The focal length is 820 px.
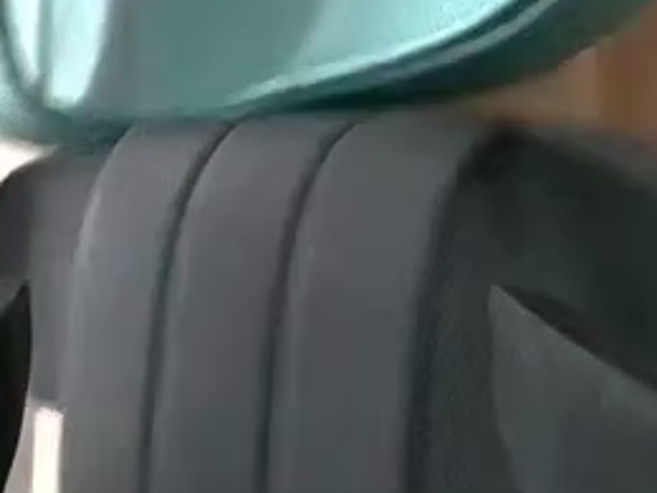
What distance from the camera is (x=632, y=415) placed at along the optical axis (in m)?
0.082

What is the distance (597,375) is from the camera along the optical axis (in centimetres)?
8.7

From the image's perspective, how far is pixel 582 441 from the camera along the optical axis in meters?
0.091

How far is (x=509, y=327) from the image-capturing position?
103 mm
